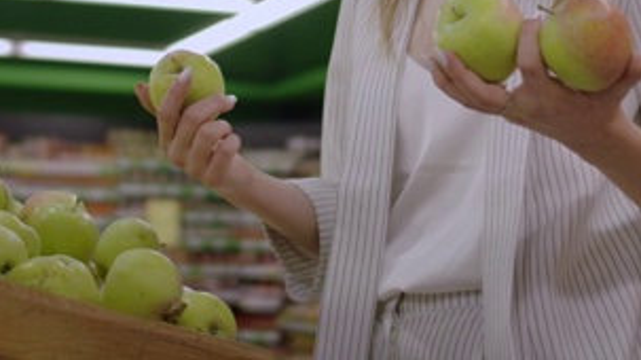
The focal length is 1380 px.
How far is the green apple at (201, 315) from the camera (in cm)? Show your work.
Opposite edges: (177, 313), (237, 331)
Real span: about 6.6 cm
Apparent span = sqrt((237 - 177)^2 + (331 - 313)^2) = 63 px
Depth = focal length * real span / apparent span = 1380 * 6.6 / 63 = 144.6 cm
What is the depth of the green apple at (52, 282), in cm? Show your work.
Opposite edges: (8, 272), (100, 298)
Real span: about 9.3 cm
Apparent span = sqrt((100 - 8)^2 + (298 - 272)^2) = 96 px
Depth = focal length * real span / apparent span = 1380 * 9.3 / 96 = 133.7 cm
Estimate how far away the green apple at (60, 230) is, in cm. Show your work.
Opposite edges: (24, 222), (95, 222)
Real span: about 8.0 cm
Apparent span = 95 - 24 = 71 px
Depth = focal length * real span / apparent span = 1380 * 8.0 / 71 = 155.5 cm
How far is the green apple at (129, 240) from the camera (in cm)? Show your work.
Opposite edges: (92, 260), (158, 234)
Real span: about 7.9 cm
Apparent span = sqrt((158 - 92)^2 + (260 - 234)^2) = 71 px
Depth = focal length * real span / apparent span = 1380 * 7.9 / 71 = 153.5 cm
